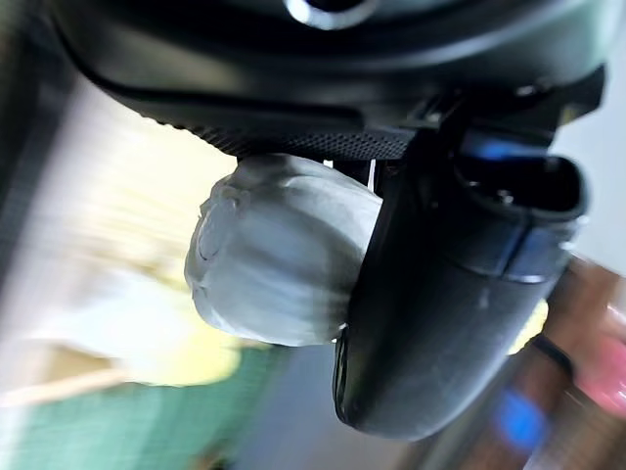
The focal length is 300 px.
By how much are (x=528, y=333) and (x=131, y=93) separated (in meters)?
0.13

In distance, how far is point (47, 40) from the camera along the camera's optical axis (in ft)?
0.61

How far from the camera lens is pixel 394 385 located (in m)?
0.07

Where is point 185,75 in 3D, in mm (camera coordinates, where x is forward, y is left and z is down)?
(46, 23, -26)

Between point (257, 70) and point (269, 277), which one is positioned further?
point (269, 277)

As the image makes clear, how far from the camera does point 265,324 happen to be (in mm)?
75

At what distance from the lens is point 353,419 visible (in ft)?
0.25

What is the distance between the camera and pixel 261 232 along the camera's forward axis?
0.239 ft

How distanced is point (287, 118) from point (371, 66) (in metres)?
0.02

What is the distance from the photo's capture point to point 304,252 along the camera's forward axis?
0.07 meters

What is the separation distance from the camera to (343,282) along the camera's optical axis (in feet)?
0.24

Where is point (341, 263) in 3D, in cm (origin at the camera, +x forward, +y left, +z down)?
(7.2, -0.3, 0.4)

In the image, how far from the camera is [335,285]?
0.238 ft

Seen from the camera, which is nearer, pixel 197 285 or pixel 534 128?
pixel 534 128

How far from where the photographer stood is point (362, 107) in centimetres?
4.9

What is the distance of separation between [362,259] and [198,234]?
4.9 centimetres

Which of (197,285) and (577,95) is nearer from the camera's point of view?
(577,95)

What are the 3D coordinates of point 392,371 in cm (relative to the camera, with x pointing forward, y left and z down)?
(6.4, -1.3, 2.7)

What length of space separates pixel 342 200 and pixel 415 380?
4.5 centimetres

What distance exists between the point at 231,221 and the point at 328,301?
32mm
